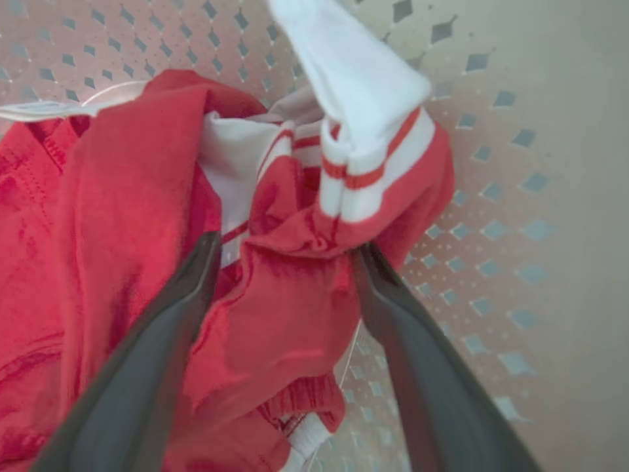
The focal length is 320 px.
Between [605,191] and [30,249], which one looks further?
[30,249]

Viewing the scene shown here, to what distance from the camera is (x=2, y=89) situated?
0.350ft

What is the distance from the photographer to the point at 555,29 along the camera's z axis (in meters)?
0.08

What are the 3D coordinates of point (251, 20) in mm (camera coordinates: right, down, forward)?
(-22, -77, 110)

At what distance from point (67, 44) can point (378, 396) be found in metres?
0.21

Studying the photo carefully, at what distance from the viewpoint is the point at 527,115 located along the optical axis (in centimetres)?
9.6

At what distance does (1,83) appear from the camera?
105 millimetres

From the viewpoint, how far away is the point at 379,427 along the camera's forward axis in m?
0.16

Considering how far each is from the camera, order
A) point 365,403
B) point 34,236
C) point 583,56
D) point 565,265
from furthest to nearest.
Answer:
point 365,403 > point 34,236 > point 565,265 > point 583,56

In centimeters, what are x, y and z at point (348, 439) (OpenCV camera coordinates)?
(1.7, 10.4, 16.9)

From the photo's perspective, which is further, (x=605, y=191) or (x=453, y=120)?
(x=453, y=120)

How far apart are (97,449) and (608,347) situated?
0.12 meters

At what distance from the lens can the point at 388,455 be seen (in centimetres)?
14.6

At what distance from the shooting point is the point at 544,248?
0.10 metres

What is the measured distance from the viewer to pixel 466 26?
87 millimetres

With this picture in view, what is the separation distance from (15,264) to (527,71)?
190mm

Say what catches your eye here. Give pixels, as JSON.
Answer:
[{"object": "striped cuff", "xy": [369, 157]}]

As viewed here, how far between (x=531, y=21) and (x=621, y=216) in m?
0.05
